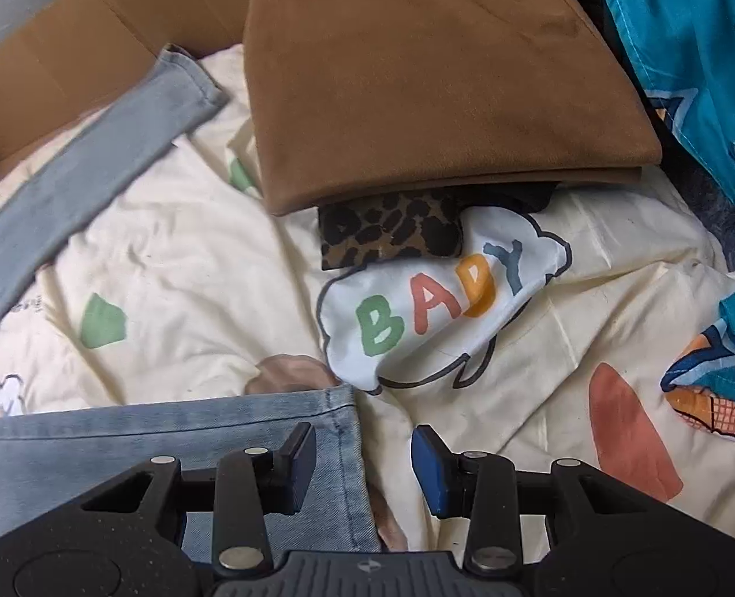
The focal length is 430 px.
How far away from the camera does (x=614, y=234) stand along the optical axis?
0.818ft

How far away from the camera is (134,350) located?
30.5cm

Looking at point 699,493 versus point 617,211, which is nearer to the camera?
point 699,493

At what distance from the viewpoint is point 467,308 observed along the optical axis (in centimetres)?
25.5

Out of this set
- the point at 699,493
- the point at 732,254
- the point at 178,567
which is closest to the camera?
the point at 178,567

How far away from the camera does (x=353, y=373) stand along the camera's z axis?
0.251 m

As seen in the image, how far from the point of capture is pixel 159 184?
1.266ft

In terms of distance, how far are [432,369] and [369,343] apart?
1.60 inches

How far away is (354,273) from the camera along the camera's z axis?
0.284 metres

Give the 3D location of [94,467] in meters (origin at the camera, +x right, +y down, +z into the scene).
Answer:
(-0.217, 0.129, 0.268)

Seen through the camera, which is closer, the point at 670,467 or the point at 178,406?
the point at 670,467

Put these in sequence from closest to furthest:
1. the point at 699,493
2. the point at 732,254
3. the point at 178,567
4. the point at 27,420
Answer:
1. the point at 178,567
2. the point at 699,493
3. the point at 732,254
4. the point at 27,420

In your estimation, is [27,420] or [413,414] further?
[27,420]

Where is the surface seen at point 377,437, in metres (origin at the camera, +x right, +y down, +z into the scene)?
(0.006, 0.084, 0.248)

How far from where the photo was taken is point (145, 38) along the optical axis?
45.5cm

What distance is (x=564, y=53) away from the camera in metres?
0.244

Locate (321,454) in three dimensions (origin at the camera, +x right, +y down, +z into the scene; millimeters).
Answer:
(-28, 94, 245)

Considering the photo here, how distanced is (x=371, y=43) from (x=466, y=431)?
25.8cm

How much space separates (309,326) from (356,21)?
219 mm

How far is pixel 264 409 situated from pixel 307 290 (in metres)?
0.084

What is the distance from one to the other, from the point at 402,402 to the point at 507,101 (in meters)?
0.197

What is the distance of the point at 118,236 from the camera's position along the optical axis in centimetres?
36.7

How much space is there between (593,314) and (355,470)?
0.557ft
